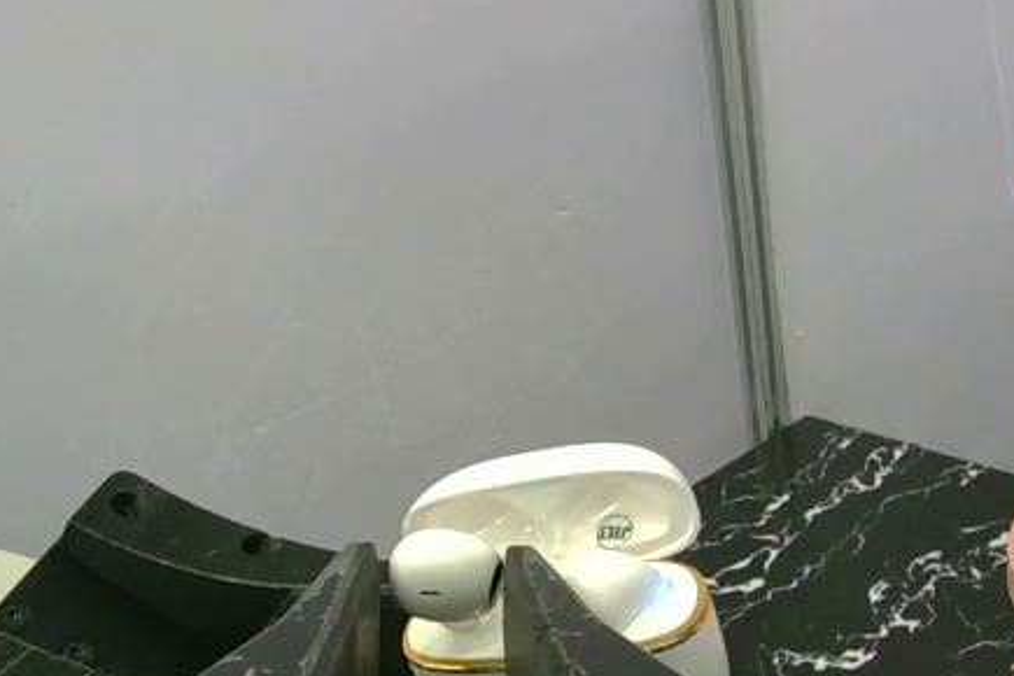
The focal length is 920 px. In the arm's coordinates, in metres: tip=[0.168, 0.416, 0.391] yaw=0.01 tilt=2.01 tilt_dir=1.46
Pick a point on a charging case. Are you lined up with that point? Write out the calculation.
Charging case: at (562, 502)
Where the gripper would land if lowered vertically: (444, 600)
Gap right in the picture ≈ 0.023 m
Gap up in the picture ≈ 0.010 m
Picture right, in the arm's axes = (cos(yaw), sin(yaw)) = (cos(0.01), sin(0.01)) = (1.000, 0.010)
Picture up, in the arm's axes = (-sin(yaw), cos(yaw)) = (-0.010, 1.000)
Move = gap right · picture right + gap up · picture up = 0.023 · (1.000, 0.010) + 0.010 · (-0.010, 1.000) = (0.023, 0.010) m
Goal = tip + move = (0.168, 0.416) + (0.023, 0.010) = (0.191, 0.426) m
Length of the move = √(0.023² + 0.010²) = 0.025 m
Lined up (within 0.02 m)? 0.025 ≥ 0.02, so no
